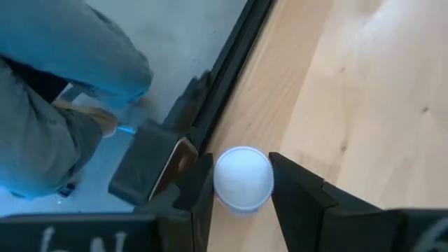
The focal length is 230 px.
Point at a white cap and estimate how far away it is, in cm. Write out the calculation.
Position in the image: (243, 178)
Endpoints: (243, 146), (243, 214)
Apparent size = 214 - 146 = 68 px
True size ≈ 2.8 cm
Distance from the camera = focal length · true size / apparent size = 230 · 2.8 / 68 = 9.5 cm
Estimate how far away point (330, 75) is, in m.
0.194
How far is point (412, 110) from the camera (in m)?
0.179
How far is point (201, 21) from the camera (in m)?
1.202
